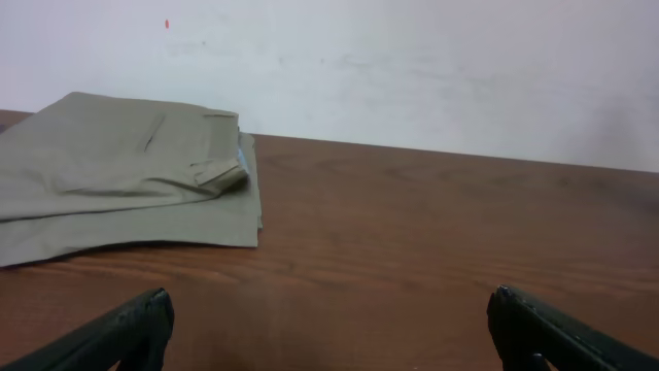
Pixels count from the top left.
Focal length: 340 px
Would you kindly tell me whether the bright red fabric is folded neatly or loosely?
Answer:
The fabric is actually a greyish green rather than bright red, and it is folded loosely.
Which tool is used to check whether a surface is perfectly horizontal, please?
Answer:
A spirit level
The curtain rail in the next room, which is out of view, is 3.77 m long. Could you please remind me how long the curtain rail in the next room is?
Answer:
3.77 m
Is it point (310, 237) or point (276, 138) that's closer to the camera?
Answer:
Point (310, 237).
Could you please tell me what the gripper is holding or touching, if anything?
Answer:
Nothing at all
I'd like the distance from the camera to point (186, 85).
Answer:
About 21.3 inches.
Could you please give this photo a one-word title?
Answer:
Cloth
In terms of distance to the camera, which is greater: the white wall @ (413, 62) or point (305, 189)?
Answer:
The white wall @ (413, 62).
